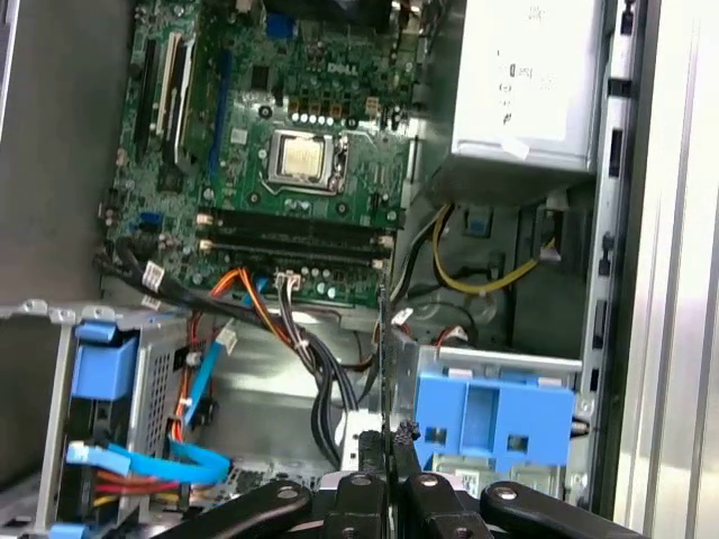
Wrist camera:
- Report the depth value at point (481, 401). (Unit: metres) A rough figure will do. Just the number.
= 0.23
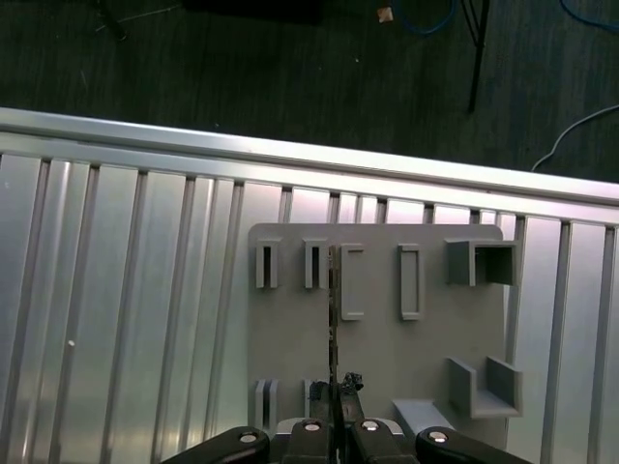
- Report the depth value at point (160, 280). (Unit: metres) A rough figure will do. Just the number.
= 0.31
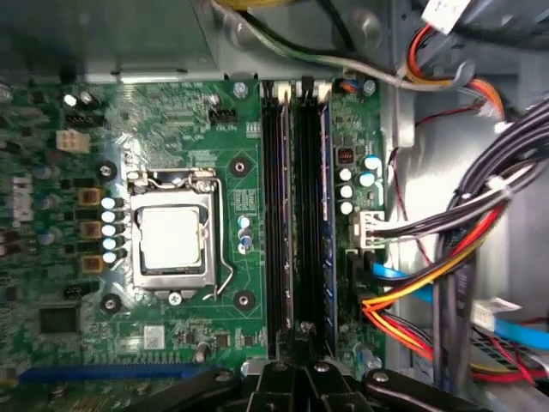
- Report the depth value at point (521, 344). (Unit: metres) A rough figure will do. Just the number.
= 0.15
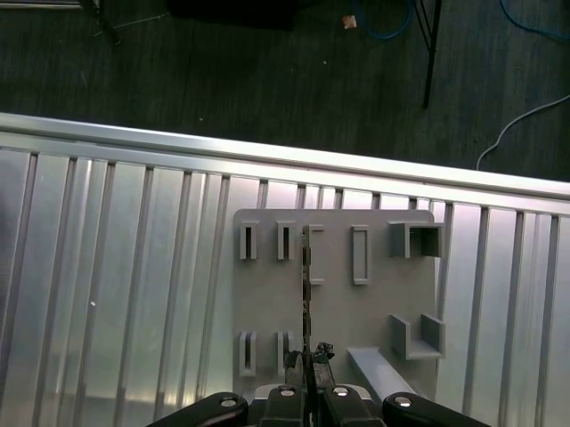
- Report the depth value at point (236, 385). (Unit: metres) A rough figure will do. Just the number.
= 0.35
